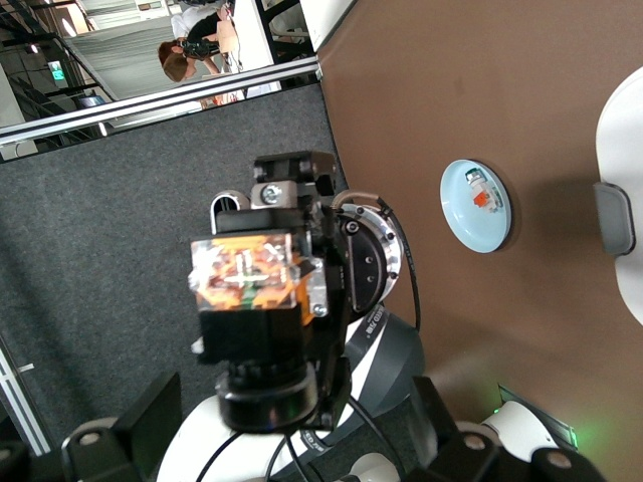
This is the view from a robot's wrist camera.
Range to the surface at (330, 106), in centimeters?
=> The surface at (330, 106) sits about 128.5 cm away.
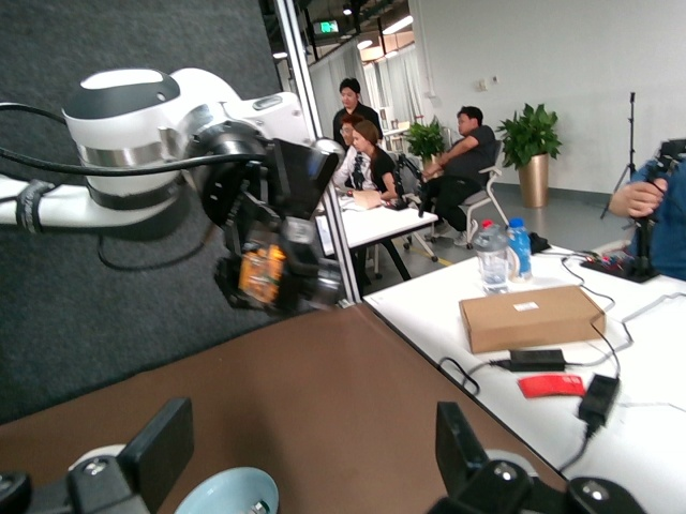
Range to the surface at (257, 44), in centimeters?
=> The surface at (257, 44) sits about 118.6 cm away.
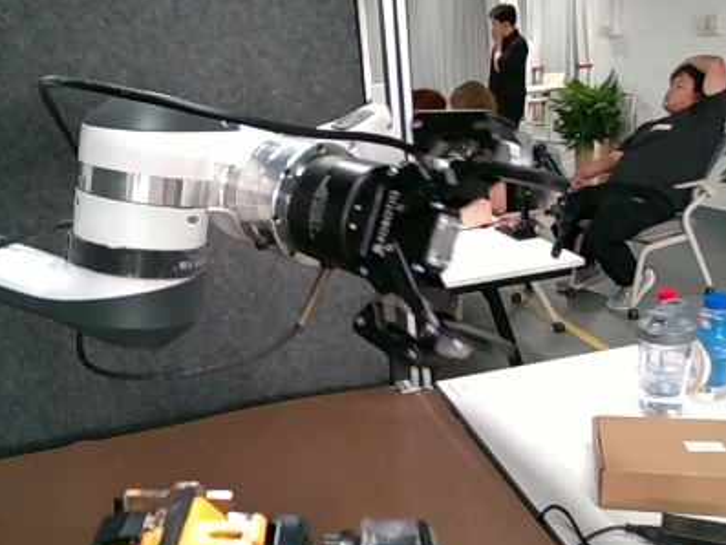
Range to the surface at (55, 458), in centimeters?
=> The surface at (55, 458) sits about 128.5 cm away.
